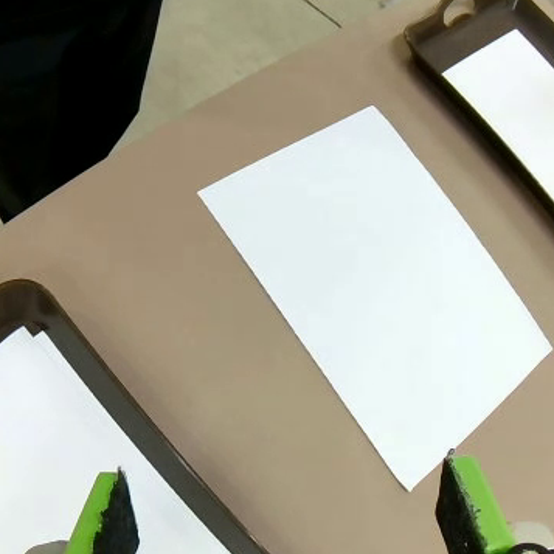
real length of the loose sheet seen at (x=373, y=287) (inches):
11.6
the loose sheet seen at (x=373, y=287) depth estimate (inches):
18.3
